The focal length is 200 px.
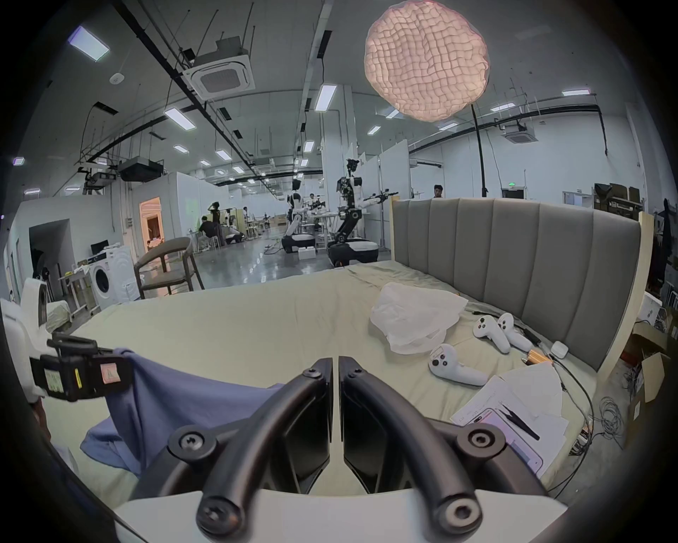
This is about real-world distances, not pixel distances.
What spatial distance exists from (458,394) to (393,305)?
0.899 feet

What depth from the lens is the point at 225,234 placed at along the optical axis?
627.0cm

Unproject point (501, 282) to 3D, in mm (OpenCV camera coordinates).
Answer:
(503, 33, 492)

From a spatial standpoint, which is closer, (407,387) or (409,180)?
(407,387)

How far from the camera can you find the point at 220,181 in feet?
22.725

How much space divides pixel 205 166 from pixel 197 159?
46.8cm

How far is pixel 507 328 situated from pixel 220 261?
5049 mm

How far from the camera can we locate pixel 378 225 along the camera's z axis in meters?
3.732

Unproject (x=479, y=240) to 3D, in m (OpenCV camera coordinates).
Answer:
(0.467, -0.106, 0.558)

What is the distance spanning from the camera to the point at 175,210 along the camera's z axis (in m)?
5.225

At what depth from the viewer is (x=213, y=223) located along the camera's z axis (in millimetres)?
5754

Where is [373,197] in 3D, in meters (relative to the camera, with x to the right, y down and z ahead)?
(0.446, -0.984, 2.523)

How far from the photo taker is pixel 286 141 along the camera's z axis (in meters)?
7.058

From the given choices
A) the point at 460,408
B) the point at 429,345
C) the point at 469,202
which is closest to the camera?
the point at 460,408

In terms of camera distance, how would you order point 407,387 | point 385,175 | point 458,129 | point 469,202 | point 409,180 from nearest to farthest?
1. point 407,387
2. point 469,202
3. point 409,180
4. point 385,175
5. point 458,129

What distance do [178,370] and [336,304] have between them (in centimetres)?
53.8

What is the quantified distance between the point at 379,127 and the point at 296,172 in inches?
157.67

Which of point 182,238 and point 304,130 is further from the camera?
point 304,130

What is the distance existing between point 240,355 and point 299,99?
739.8 centimetres

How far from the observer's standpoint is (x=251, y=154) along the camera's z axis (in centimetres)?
702.6

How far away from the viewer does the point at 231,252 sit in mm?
5090

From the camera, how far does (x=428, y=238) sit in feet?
2.694
